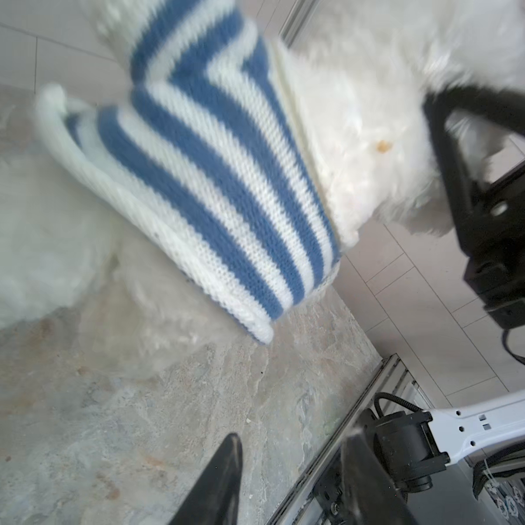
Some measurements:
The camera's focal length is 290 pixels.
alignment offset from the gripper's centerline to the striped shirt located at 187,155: Left 3 cm, then up 8 cm
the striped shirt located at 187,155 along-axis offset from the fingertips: 4 cm
